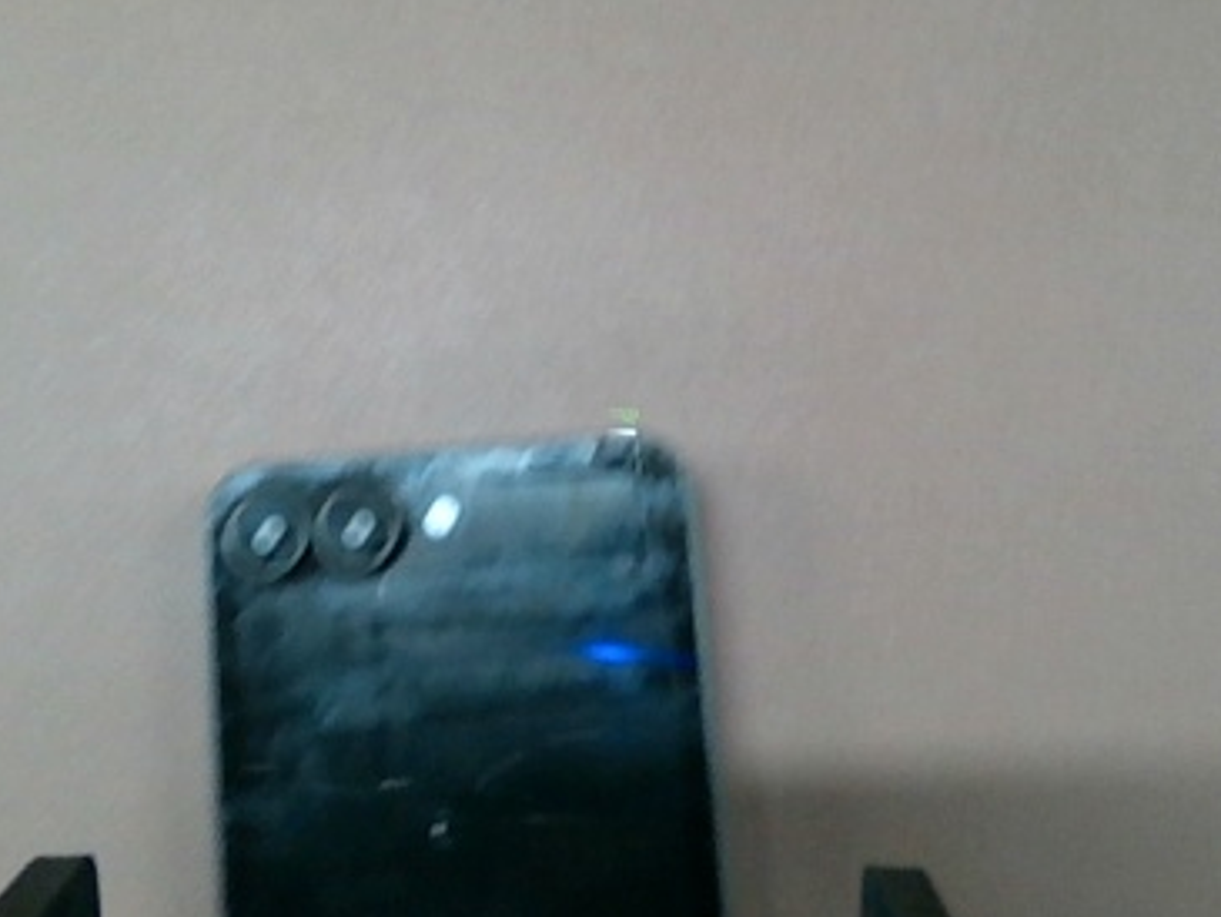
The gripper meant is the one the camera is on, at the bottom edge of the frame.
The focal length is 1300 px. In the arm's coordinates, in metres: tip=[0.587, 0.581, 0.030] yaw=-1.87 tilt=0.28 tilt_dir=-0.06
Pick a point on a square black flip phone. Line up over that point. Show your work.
Square black flip phone: at (470, 808)
Going straight down, the gripper lands at: (512, 866)
Error right in the image ≈ -0.007 m
Error up in the image ≈ 0.008 m
Image right, in the arm's axes = (cos(yaw), sin(yaw)) = (cos(-1.87), sin(-1.87)) = (-0.295, -0.956)
Image up, in the arm's axes = (-sin(yaw), cos(yaw)) = (0.956, -0.295)
Move = error right × image right + error up × image up = -0.007 × (-0.295, -0.956) + 0.008 × (0.956, -0.295) = (0.010, 0.004) m
Target = tip + move = (0.587, 0.581) + (0.010, 0.004) = (0.597, 0.585) m
Length of the move = √(0.010² + 0.004²) = 0.011 m
Already lined up (within 0.02 m)? 0.011 < 0.02, so yes
